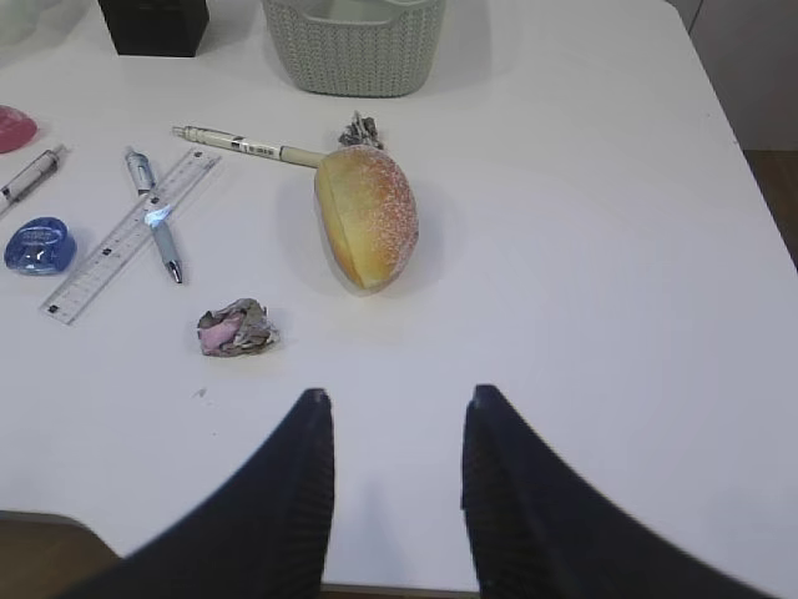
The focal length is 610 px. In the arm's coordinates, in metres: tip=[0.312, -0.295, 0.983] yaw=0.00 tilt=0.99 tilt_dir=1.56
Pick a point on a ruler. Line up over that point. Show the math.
Ruler: at (131, 232)
Going straight down, the gripper lands at: (380, 560)
Offset right in the picture ≈ -0.173 m
Offset up in the picture ≈ 0.213 m
Picture right, in the arm's axes = (cos(yaw), sin(yaw)) = (cos(0.00), sin(0.00)) = (1.000, 0.000)
Picture up, in the arm's axes = (-sin(yaw), cos(yaw)) = (0.000, 1.000)
Move = offset right * picture right + offset up * picture up = -0.173 * (1.000, 0.000) + 0.213 * (0.000, 1.000) = (-0.173, 0.213) m
Goal = tip + move = (0.312, -0.295) + (-0.173, 0.213) = (0.139, -0.082) m
Distance to move = sqrt((-0.173)^2 + 0.213^2) = 0.274 m
Lined up before the move (within 0.02 m)? 0.274 >= 0.02, so no
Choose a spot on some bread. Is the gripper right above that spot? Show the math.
Bread: at (364, 216)
Going straight down, the gripper lands at: (380, 560)
Offset right in the picture ≈ -0.011 m
Offset up in the picture ≈ 0.186 m
Picture right, in the arm's axes = (cos(yaw), sin(yaw)) = (cos(0.00), sin(0.00)) = (1.000, 0.000)
Picture up, in the arm's axes = (-sin(yaw), cos(yaw)) = (0.000, 1.000)
Move = offset right * picture right + offset up * picture up = -0.011 * (1.000, 0.000) + 0.186 * (0.000, 1.000) = (-0.011, 0.186) m
Goal = tip + move = (0.312, -0.295) + (-0.011, 0.186) = (0.301, -0.109) m
Distance to move = sqrt((-0.011)^2 + 0.186^2) = 0.186 m
Lined up (within 0.02 m)? 0.186 >= 0.02, so no
